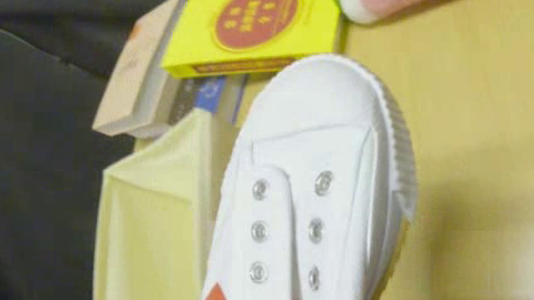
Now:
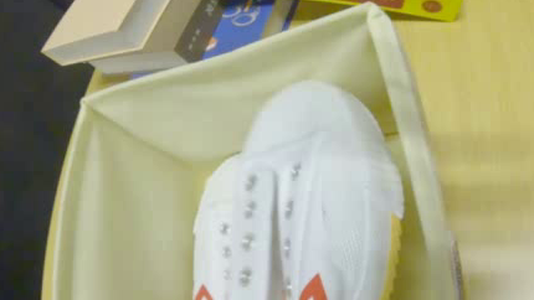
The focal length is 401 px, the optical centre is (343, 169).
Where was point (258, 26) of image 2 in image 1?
[220, 96]
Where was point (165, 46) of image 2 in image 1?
[163, 120]
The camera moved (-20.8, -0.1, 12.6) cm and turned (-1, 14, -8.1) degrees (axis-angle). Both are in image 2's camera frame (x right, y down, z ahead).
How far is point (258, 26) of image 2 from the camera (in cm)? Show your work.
Match in image 1: (220, 96)
Lens distortion: too large to triangulate
Estimated depth ≈ 38.6 cm
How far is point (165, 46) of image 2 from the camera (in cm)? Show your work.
Match in image 1: (163, 120)
Lens distortion: too large to triangulate
Estimated depth ≈ 36.6 cm
